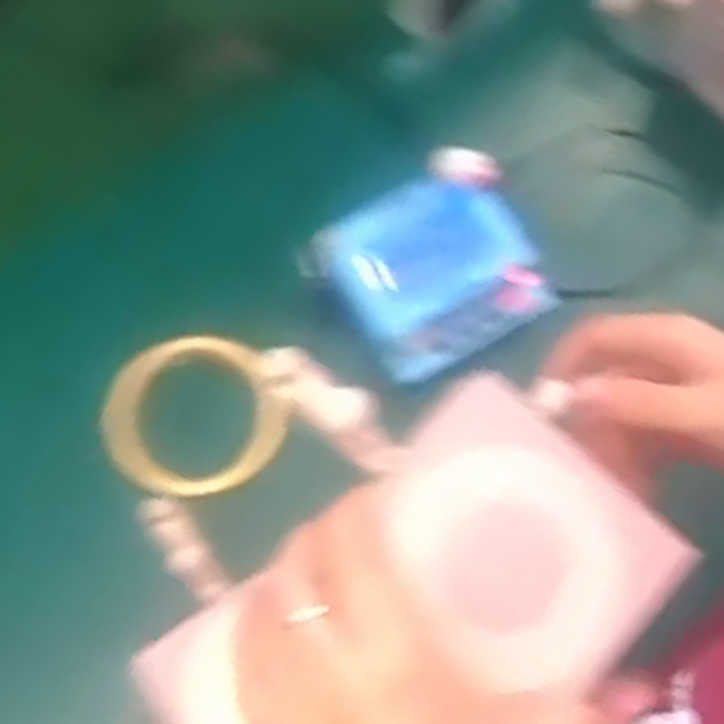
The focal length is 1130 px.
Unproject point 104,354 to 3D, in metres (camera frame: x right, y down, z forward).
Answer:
(-0.209, -0.007, 0.930)

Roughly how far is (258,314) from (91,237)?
146mm

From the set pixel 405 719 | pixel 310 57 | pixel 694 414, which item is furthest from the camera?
pixel 310 57

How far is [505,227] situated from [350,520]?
30.0 cm

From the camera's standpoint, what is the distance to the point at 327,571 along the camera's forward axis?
391mm

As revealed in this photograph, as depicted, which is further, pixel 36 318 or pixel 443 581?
pixel 36 318

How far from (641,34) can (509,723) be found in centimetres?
48.1

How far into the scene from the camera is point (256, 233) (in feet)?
2.98

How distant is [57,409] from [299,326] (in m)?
0.21

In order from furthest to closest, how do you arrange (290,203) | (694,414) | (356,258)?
(290,203) > (356,258) > (694,414)

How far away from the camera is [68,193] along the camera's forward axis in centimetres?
89.9

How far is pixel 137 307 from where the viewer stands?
92.6 centimetres

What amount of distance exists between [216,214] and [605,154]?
0.33 meters

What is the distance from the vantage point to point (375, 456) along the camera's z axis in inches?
16.68

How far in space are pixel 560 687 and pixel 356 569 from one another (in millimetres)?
83

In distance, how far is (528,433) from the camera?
42.0cm

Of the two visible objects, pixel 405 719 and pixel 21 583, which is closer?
pixel 405 719

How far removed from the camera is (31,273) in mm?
911

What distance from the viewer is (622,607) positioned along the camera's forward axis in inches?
16.07

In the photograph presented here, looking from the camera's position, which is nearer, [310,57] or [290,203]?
[310,57]

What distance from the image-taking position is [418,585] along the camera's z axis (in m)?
0.40

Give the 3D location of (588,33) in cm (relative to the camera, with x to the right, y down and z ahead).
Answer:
(14.8, -21.4, 72.1)

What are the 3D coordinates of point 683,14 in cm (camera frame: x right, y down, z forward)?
(20.2, -21.8, 69.2)
